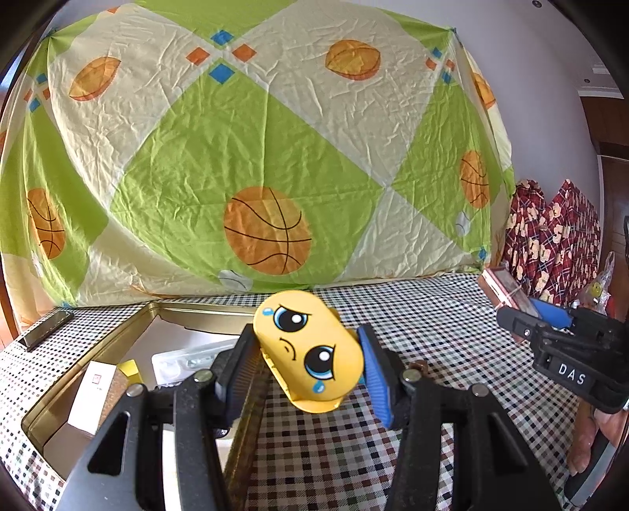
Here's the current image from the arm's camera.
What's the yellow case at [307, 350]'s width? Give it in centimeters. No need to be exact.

around 4 cm

